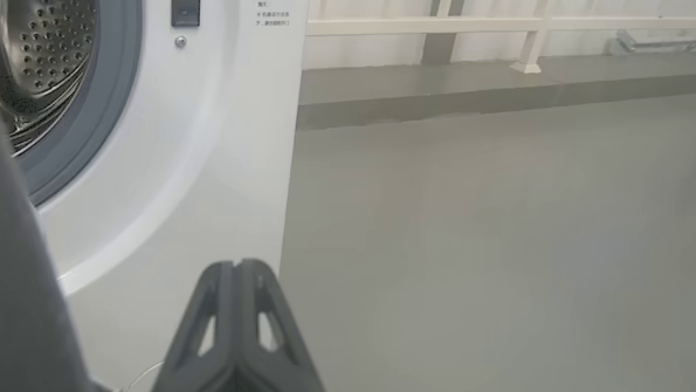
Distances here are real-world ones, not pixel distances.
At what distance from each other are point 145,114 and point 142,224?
3.73 inches

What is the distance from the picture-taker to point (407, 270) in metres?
0.935

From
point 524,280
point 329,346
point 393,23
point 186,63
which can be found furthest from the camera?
point 393,23

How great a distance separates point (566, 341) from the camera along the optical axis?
0.859m

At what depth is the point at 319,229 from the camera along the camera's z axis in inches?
39.23

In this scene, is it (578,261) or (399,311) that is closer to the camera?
(399,311)

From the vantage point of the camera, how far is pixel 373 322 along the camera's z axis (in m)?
0.821

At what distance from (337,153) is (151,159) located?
822mm

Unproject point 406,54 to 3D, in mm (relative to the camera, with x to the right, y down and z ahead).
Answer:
(157, -391, 1642)

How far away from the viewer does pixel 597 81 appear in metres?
1.696

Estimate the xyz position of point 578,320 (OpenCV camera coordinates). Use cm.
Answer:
(32.4, 17.6, 90.5)

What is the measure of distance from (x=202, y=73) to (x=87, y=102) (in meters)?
0.088

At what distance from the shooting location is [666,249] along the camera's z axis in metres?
1.108

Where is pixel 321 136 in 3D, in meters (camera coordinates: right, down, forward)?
(-0.062, -0.133, 1.308)

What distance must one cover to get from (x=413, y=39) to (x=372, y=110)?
299 millimetres

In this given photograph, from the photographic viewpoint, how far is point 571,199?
1.225 metres

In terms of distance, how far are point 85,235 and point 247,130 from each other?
0.155 metres

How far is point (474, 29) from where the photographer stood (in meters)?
1.568

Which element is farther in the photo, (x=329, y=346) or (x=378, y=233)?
(x=378, y=233)

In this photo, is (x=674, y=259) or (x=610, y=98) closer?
(x=674, y=259)

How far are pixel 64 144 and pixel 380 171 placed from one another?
854 millimetres

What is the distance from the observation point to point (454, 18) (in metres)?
1.539

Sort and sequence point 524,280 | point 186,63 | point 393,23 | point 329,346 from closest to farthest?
point 186,63
point 329,346
point 524,280
point 393,23
